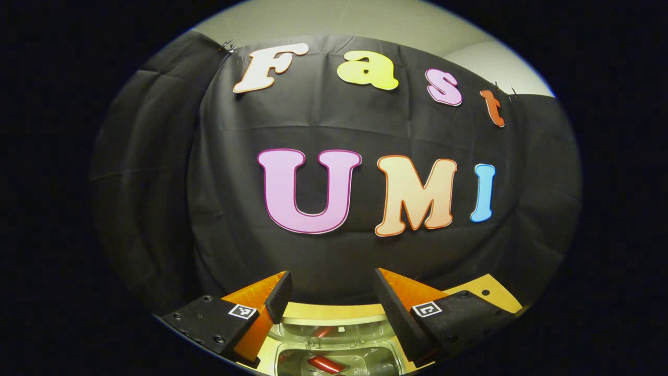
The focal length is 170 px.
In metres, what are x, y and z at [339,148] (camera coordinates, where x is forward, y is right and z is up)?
(0.448, 0.015, 0.134)

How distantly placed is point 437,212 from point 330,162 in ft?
1.350

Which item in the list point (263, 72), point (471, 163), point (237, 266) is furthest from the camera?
point (237, 266)

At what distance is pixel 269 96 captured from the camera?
1.373 ft

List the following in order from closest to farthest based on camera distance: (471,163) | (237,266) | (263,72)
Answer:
(263,72), (471,163), (237,266)

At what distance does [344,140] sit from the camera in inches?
17.61

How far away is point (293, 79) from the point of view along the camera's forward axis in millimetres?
414

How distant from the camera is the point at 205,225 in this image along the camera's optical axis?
47.3 cm

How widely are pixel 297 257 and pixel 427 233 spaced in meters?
0.464

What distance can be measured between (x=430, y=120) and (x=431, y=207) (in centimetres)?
34.1

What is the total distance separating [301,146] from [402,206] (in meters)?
0.365

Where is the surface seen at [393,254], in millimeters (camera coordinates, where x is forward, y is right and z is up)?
(518, 211, -260)

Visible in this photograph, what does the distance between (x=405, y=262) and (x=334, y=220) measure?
1.156ft

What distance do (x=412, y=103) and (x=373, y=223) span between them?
1.565ft

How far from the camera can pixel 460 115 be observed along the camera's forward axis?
437mm

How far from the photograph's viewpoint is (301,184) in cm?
46.0

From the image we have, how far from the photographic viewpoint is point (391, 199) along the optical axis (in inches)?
18.64

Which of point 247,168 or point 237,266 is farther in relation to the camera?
point 237,266

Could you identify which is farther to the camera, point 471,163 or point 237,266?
point 237,266

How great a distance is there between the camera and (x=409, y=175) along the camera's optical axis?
18.42 inches

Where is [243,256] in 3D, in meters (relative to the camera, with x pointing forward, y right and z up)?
(0.522, -0.349, -0.291)

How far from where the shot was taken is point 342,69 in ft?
1.369
